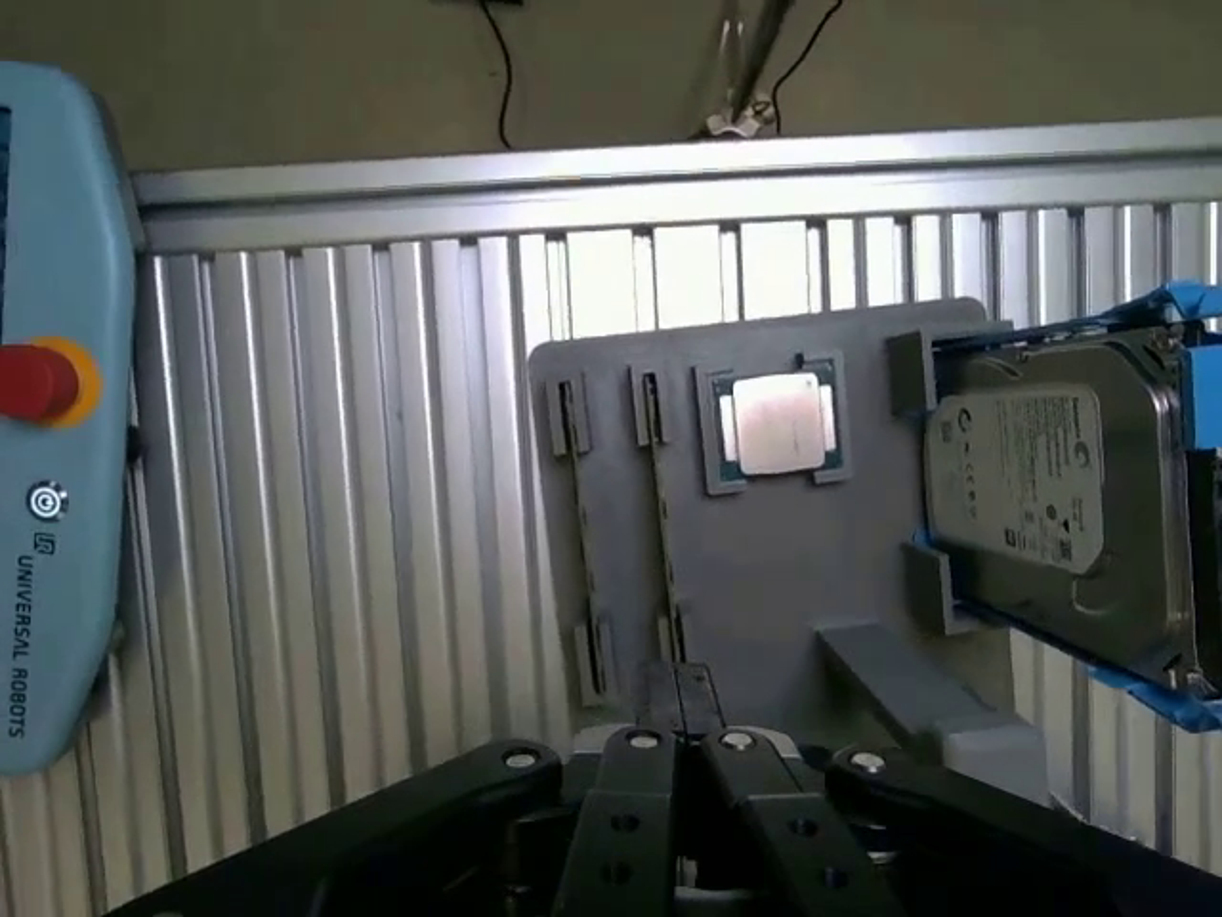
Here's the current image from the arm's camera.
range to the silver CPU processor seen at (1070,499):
234 mm
